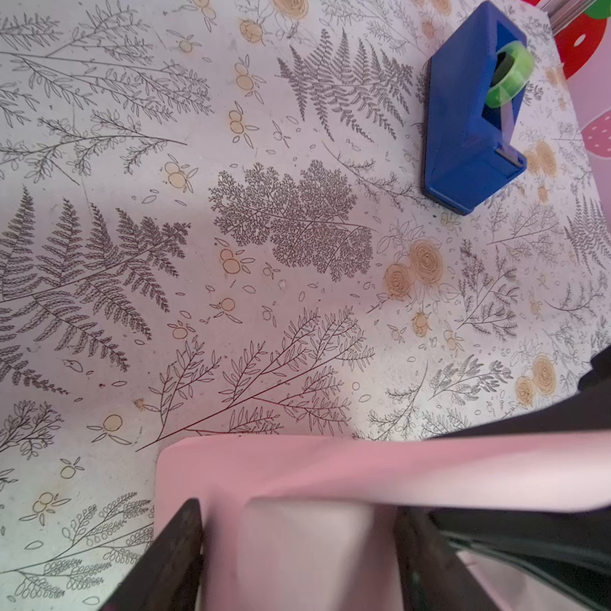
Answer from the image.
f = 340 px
Estimate the vertical offset, in the gripper frame, from the end-effector axis to the blue tape dispenser at (481, 66). I need it in centimetres. Tell me briefly.
Approximately 13.7 centimeters up.
Is the blue tape dispenser at (481, 66) left or right of the robot hand? Tell me briefly.
Right, no doubt.
